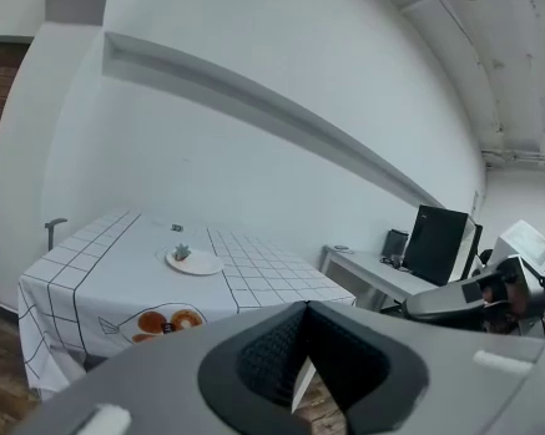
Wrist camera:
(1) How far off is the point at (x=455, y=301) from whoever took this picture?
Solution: 113 millimetres
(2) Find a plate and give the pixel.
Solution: (x=196, y=262)
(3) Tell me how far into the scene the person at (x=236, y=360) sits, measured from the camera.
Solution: no person visible
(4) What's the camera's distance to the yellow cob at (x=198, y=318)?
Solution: not in frame
